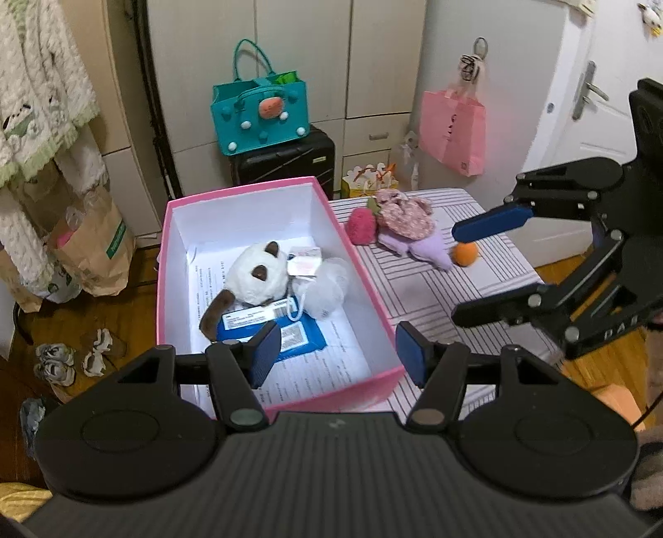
<question>how far away is the blue wipes pack at x=314, y=336 from the camera in this shot
Give it in centimeters.</question>
<answer>34.4 centimetres</answer>
<question>The pink box at x=349, y=317 closer than 62 centimetres to the lens? Yes or no?</question>
<answer>yes</answer>
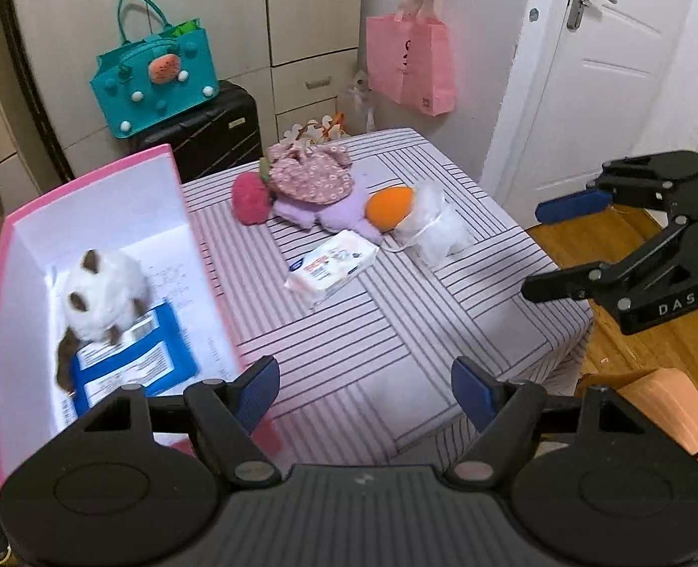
<question>how far away is the floral cotton cloth at x=307, y=177 from the camera in this shot
Give it in centimeters.</question>
<answer>35.7 centimetres</answer>
<question>The spot at pixel x=409, y=260 closer than 60 centimetres to the lens? Yes or no?</question>
<answer>yes</answer>
